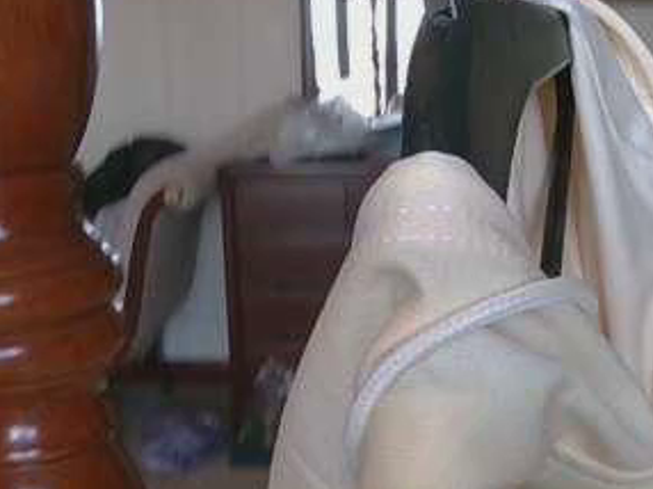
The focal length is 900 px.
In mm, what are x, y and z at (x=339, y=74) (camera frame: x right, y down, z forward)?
(50, -592, 3261)

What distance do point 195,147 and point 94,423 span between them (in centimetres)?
308.6

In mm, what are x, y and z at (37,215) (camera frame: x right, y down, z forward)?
(-99, -9, 318)

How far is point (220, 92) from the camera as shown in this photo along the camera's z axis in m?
3.351

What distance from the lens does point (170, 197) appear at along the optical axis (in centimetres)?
265.9

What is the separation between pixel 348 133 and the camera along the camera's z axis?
2.939 meters

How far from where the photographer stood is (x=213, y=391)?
3.371m

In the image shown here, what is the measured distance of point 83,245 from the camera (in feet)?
1.095

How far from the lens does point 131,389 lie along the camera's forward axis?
11.088 ft

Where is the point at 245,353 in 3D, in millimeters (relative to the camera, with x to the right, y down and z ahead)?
(-267, 365, 3008)

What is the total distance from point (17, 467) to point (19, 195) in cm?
9.7

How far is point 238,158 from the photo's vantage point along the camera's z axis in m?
2.954

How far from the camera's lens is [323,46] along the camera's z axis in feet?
10.633

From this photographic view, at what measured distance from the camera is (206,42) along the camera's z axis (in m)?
3.322
